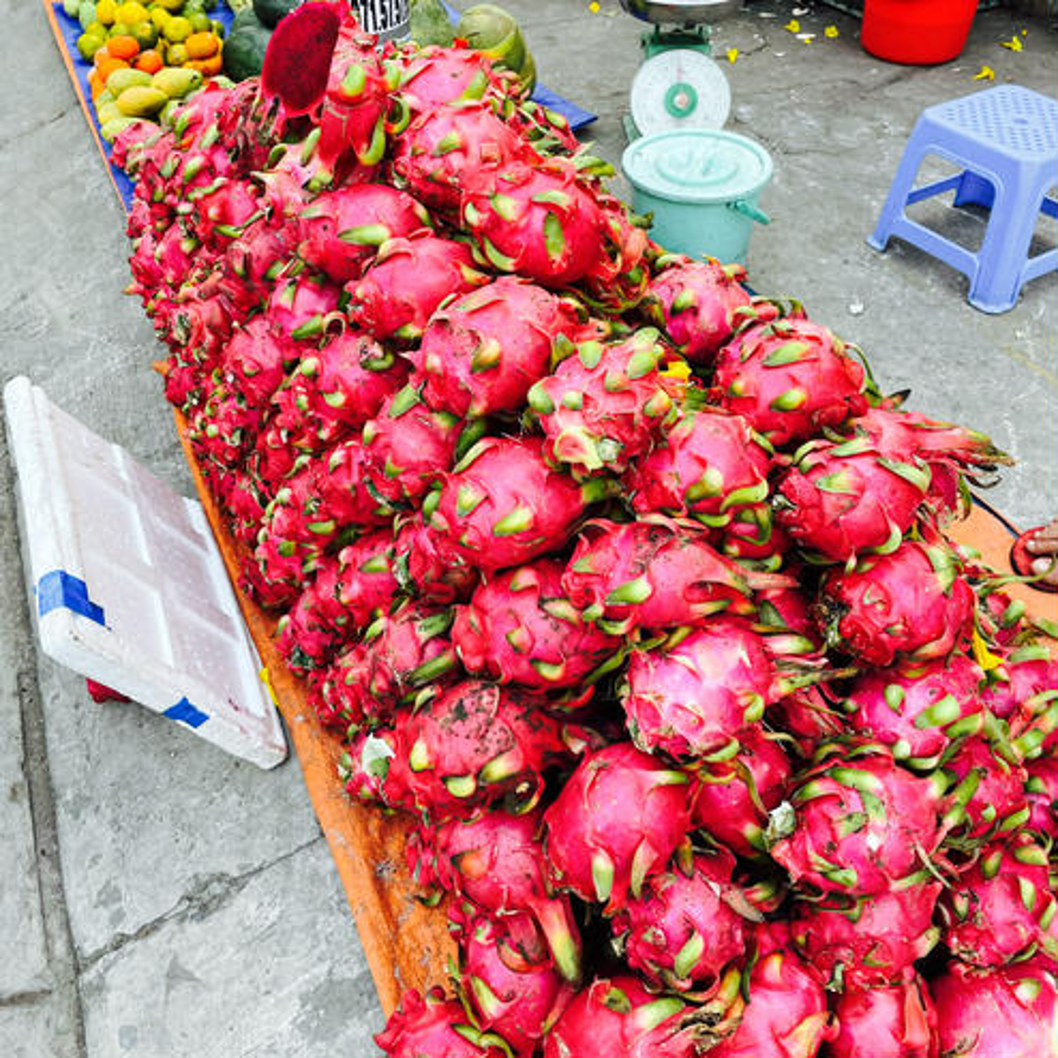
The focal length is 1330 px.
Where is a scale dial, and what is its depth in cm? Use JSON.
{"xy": [679, 93], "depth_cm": 247.6}
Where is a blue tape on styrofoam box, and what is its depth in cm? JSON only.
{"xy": [67, 596], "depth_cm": 133.5}
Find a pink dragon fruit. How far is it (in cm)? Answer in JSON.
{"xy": [652, 577], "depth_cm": 100.8}
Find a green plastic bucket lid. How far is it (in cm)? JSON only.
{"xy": [697, 165], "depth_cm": 210.8}
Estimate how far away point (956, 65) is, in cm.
319.8
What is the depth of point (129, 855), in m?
1.596
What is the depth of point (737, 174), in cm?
208.5
